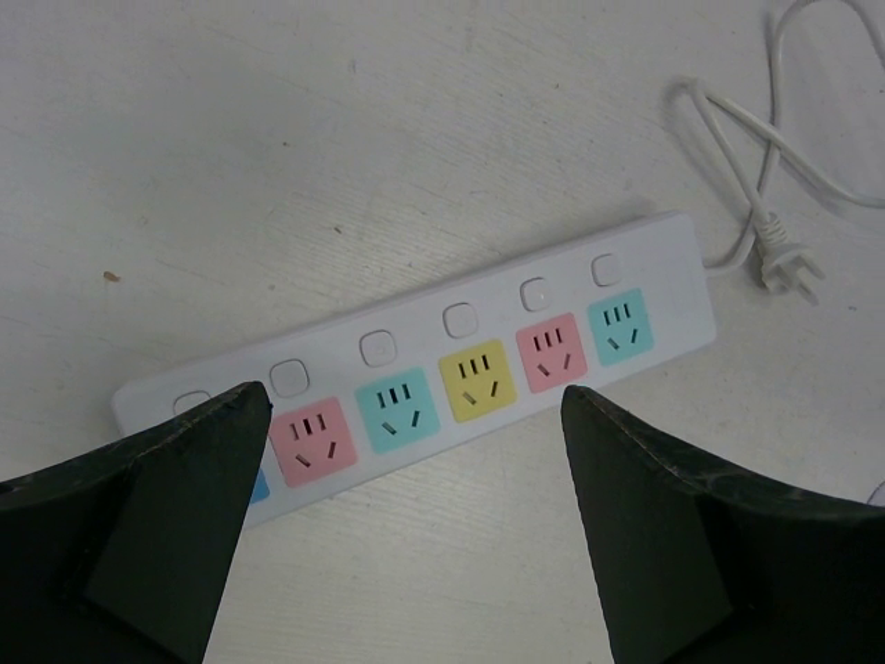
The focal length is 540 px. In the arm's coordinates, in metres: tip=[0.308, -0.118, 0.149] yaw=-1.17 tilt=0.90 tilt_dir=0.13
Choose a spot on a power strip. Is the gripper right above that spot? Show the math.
Power strip: at (385, 386)
Spot straight below the gripper: (351, 368)
Gap right in the image ≈ 0.016 m
Gap up in the image ≈ -0.009 m
Image right, in the arm's axes = (cos(yaw), sin(yaw)) = (cos(-1.17), sin(-1.17)) = (0.390, -0.921)
Image up, in the arm's axes = (-sin(yaw), cos(yaw)) = (0.921, 0.390)
Move = gap right * image right + gap up * image up = 0.016 * (0.390, -0.921) + (-0.009) * (0.921, 0.390) = (-0.002, -0.018) m
New position = tip + move = (0.308, -0.118) + (-0.002, -0.018) = (0.306, -0.136) m
Length of the move = sqrt((-0.002)^2 + (-0.018)^2) = 0.018 m
Lined up (within 0.02 m)? 0.018 < 0.02, so yes
